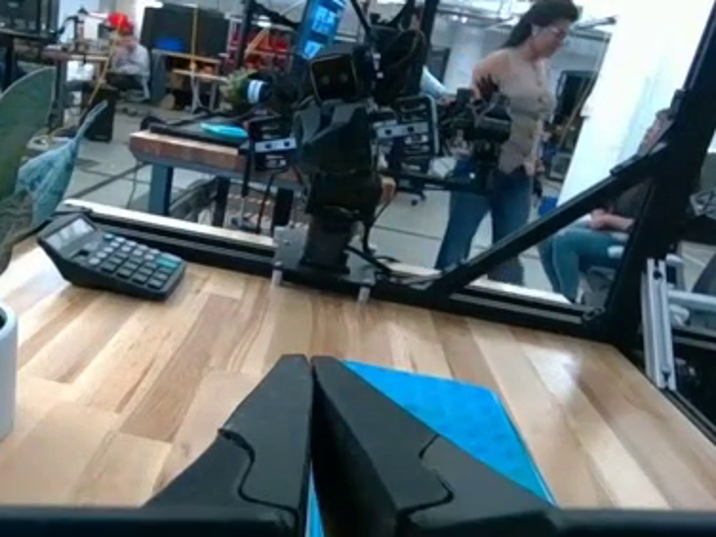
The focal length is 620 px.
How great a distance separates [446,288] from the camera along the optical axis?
79.9 cm

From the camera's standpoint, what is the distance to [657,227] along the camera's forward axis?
0.77 metres

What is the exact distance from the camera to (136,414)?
0.43m

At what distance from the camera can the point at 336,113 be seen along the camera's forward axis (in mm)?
631

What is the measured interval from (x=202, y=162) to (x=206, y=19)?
2520 mm

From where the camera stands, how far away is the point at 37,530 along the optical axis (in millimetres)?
32

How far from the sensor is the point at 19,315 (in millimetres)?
525

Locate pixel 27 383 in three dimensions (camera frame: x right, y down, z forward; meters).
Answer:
(-0.247, 0.086, 0.428)

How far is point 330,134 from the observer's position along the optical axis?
0.64m

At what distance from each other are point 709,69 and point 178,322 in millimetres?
612

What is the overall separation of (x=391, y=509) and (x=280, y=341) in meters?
0.55

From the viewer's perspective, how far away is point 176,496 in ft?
0.19

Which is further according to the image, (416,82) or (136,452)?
(416,82)

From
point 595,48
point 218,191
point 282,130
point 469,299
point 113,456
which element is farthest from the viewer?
point 595,48

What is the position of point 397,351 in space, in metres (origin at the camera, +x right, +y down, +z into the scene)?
(0.037, 0.085, 0.646)

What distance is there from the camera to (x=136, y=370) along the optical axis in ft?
1.59

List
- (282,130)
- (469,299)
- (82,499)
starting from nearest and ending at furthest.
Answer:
(82,499) → (282,130) → (469,299)

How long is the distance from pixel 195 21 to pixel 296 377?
427.5 centimetres

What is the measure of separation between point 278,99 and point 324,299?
0.785ft

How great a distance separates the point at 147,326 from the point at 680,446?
49.4 centimetres

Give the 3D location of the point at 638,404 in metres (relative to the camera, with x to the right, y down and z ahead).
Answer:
(0.275, 0.136, 0.658)

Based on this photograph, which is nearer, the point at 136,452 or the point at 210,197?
the point at 136,452
